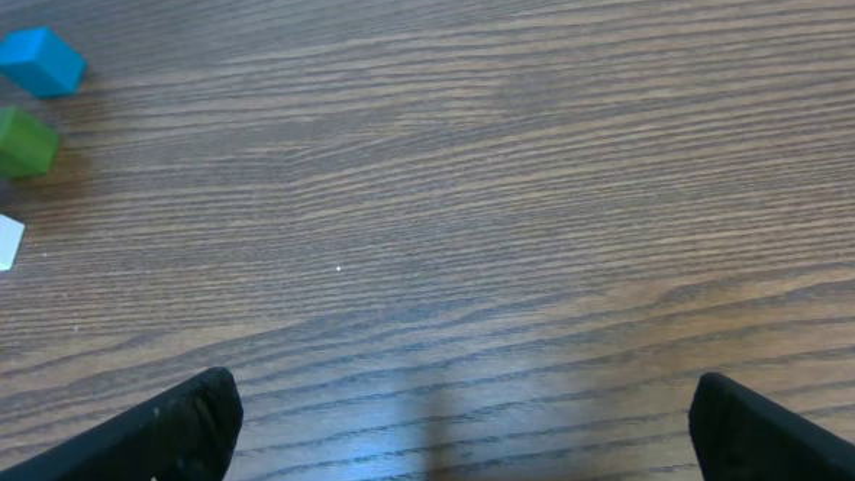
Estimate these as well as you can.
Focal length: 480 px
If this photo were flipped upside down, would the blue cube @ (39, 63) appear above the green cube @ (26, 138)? no
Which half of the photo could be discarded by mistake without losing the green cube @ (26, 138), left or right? right
